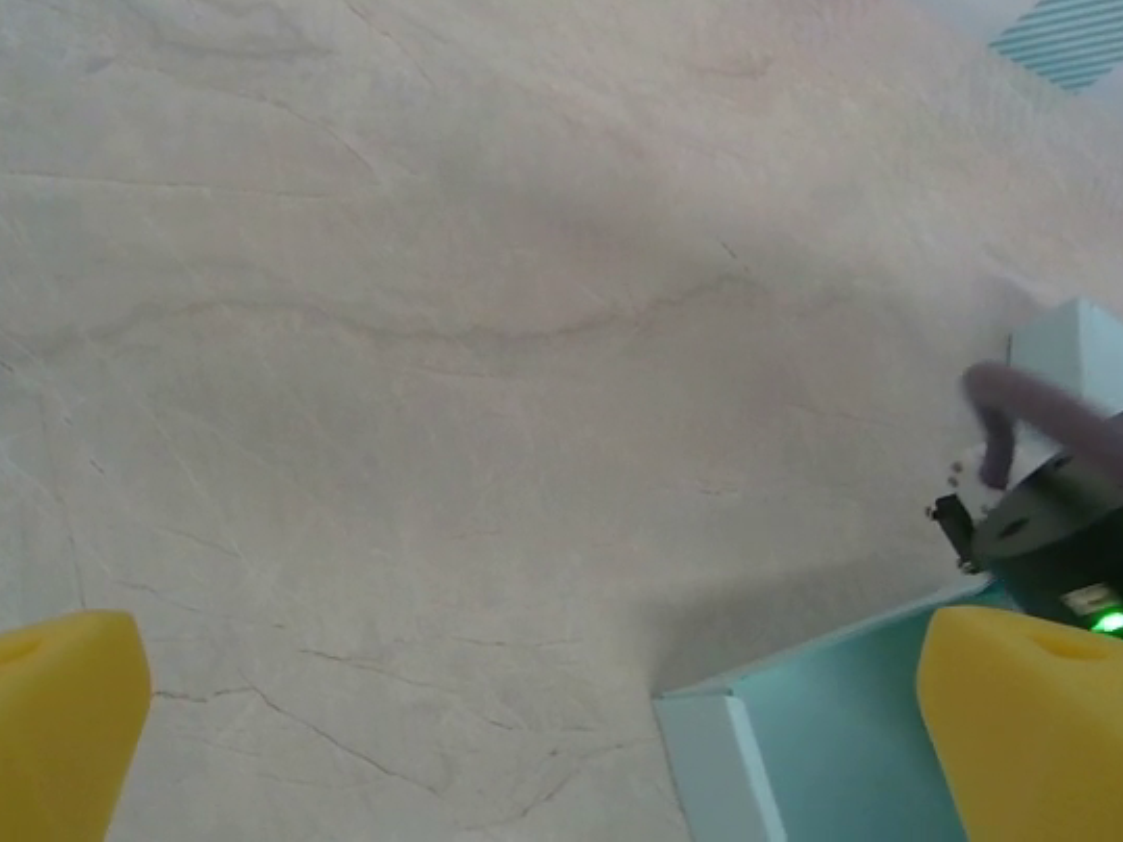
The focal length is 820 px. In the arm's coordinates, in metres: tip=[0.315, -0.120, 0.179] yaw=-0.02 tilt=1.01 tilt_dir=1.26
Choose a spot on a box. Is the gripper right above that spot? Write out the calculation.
Box: pixel (809, 743)
Where the gripper would land: (281, 729)
Offset right in the picture: about 0.171 m
Offset up in the picture: about -0.002 m
Picture right, in the arm's axes = (cos(yaw), sin(yaw)) = (cos(-0.02), sin(-0.02)) = (1.000, -0.020)
Picture up, in the arm's axes = (-sin(yaw), cos(yaw)) = (0.020, 1.000)
Move = offset right * picture right + offset up * picture up = 0.171 * (1.000, -0.020) + (-0.002) * (0.020, 1.000) = (0.171, -0.005) m
New position = tip + move = (0.315, -0.120) + (0.171, -0.005) = (0.486, -0.125) m
Length of the move = sqrt(0.171^2 + (-0.005)^2) = 0.171 m
Lined up (within 0.02 m)? 0.171 >= 0.02, so no
